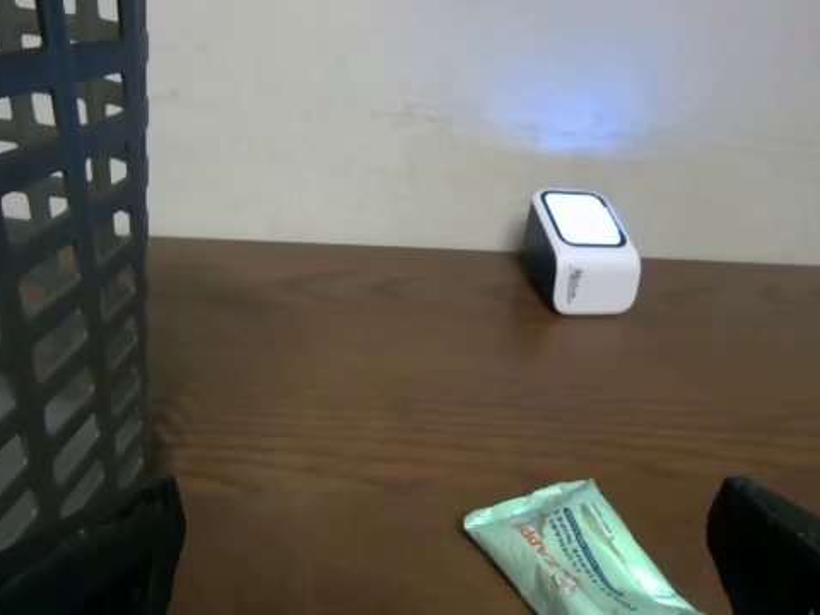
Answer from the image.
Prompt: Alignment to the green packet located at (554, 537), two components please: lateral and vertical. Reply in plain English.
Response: Relative to where the gripper currently aims, the green packet located at (554, 537) lies 2.3 in right and 6.0 in down.

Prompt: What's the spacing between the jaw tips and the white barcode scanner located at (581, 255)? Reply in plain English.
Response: The white barcode scanner located at (581, 255) lies roughly 17.1 in from the fingertips.

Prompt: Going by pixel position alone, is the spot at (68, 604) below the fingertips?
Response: Yes.

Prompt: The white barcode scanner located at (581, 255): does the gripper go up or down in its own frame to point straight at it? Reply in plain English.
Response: For pointing at the white barcode scanner located at (581, 255), the required vertical shift in the end effector's frame is down.

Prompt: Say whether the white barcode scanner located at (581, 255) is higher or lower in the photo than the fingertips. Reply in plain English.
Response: The white barcode scanner located at (581, 255) is higher in the photo.

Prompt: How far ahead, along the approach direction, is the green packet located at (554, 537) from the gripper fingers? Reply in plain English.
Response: The gripper's remaining advance to be level with the green packet located at (554, 537) is 5.1 in.

